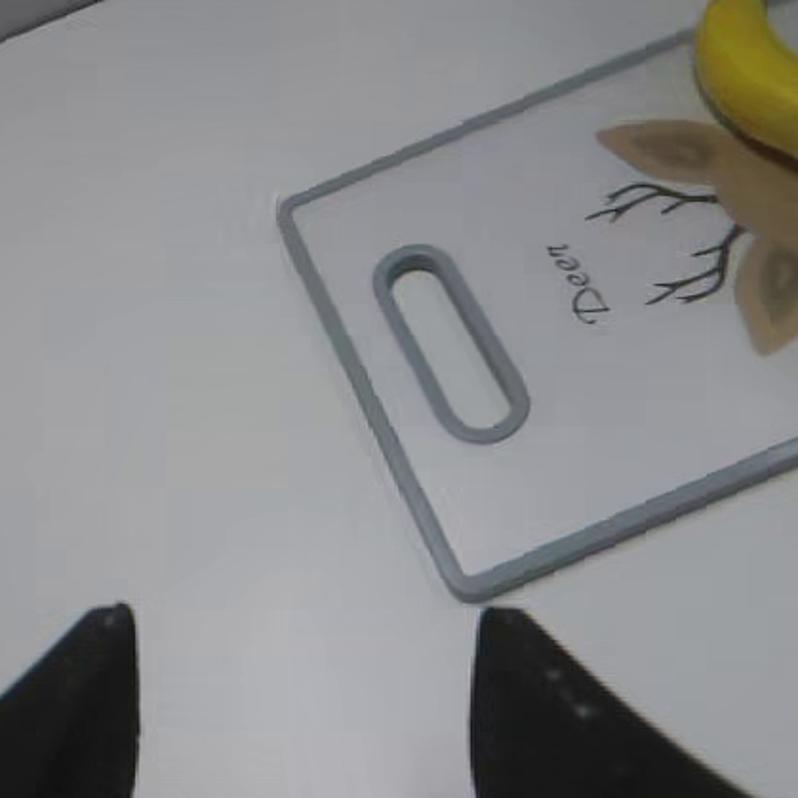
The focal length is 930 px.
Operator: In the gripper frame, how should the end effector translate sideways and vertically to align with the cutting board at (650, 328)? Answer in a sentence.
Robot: It's 15 cm to the right and 3 cm down.
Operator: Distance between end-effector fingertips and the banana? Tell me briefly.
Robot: 40 cm in a straight line.
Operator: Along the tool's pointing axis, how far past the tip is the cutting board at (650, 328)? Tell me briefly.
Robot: 30 cm ahead.
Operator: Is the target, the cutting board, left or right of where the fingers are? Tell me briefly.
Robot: Right, judging by the image.
